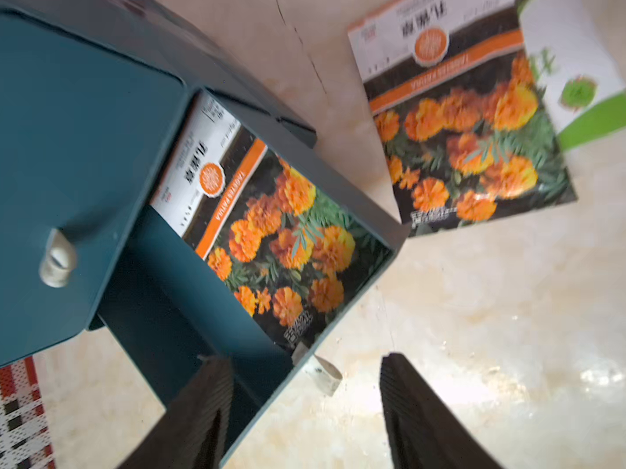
Input: fingertips—the green bag near (580, 80) distance?
Output: 24.3 centimetres
